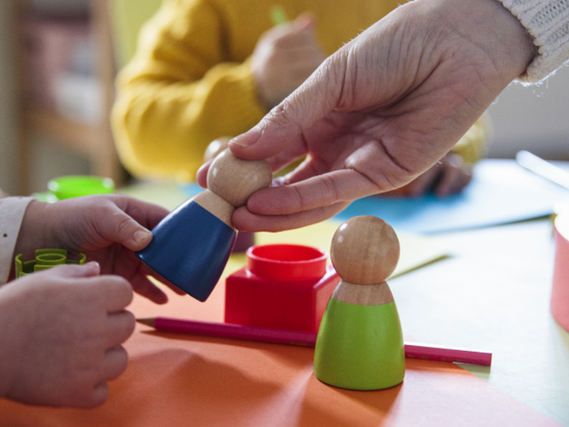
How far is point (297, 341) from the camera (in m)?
0.491
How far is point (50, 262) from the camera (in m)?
0.461
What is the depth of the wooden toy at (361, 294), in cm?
42.3
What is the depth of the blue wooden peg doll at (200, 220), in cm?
45.8
